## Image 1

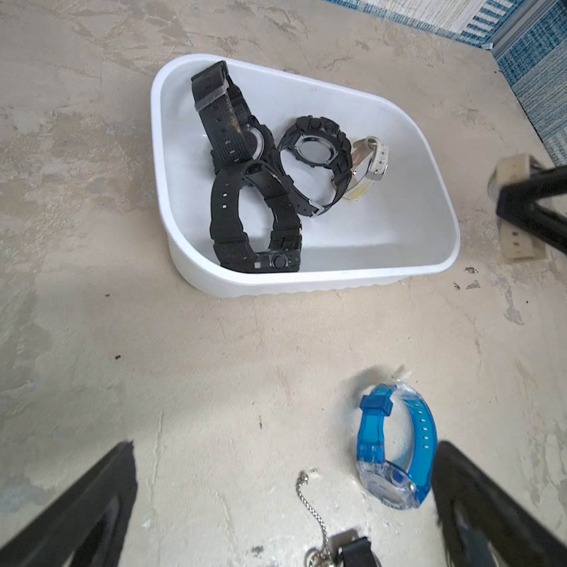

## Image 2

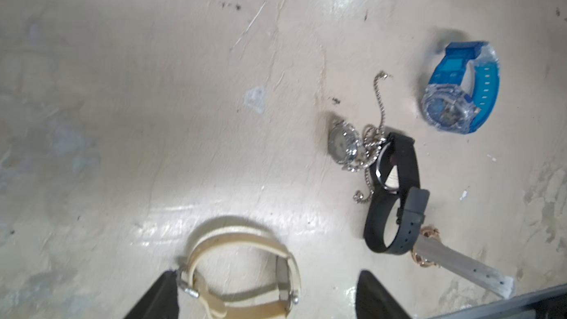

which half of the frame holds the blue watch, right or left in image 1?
right
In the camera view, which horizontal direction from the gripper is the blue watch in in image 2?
right
